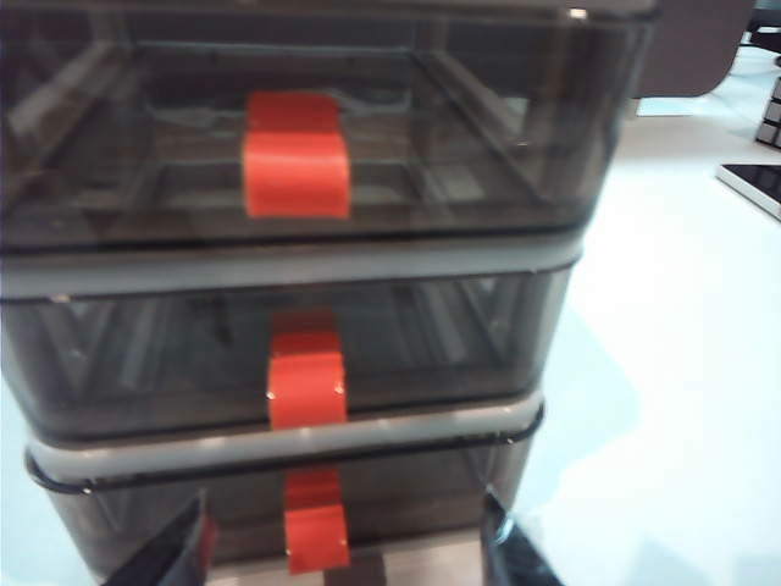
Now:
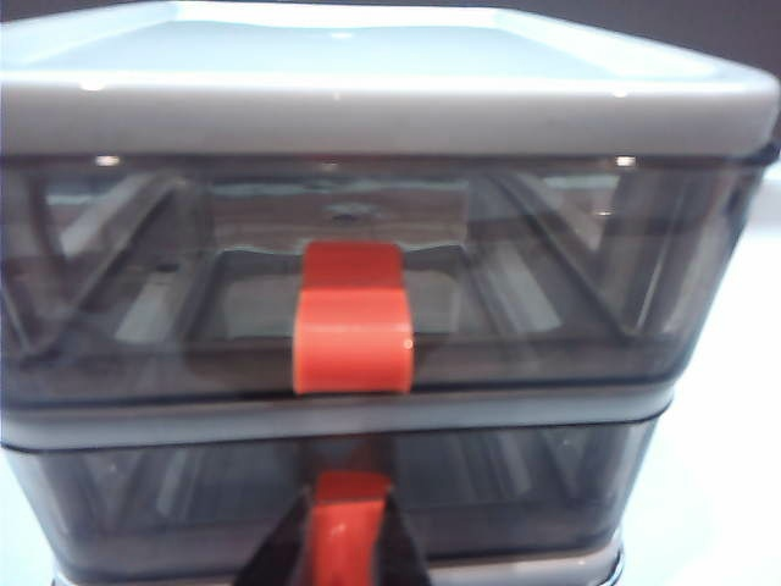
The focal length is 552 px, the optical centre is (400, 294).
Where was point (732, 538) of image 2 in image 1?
[641, 410]
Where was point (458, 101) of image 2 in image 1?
out of view
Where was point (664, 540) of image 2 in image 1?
[581, 411]
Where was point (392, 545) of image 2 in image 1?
on the gripper
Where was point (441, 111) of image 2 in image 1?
out of view
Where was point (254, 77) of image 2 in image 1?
out of view
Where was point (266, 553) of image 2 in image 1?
on the gripper
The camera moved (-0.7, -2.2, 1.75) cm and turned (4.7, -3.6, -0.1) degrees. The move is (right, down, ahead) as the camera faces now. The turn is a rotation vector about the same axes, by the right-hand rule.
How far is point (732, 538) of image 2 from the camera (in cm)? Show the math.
In image 1: (641, 410)
Lens distortion: small
Corrected for the turn = (641, 410) rotated by (-4.7, 3.6, 0.1) degrees = (689, 463)
Parallax in y = 463 - 538 = -75 px
Pixels from centre = 463 - 294 = 169 px
Depth = (focal length * move down - pixels from centre * move ahead) / parallax = (552 * (-2.2) - 169 * 1.75) / (-75) = (-1214.4 - 295.75) / (-75) = -1510.15 / (-75) = 20.1 cm
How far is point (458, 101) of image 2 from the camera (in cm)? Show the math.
In image 1: out of view, so can't triangulate
Depth ~ 8.0 cm
